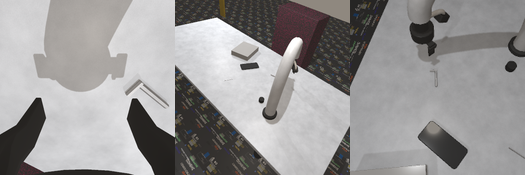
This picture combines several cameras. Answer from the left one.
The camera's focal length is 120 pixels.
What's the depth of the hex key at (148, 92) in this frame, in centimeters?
16.2 cm.
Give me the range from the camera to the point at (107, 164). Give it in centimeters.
26.1 cm.
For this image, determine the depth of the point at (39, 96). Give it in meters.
0.169 m.
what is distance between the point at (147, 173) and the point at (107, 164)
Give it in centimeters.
10.8 cm.
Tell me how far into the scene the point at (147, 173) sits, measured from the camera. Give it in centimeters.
28.4 cm.
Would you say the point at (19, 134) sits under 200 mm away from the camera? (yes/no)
Yes.
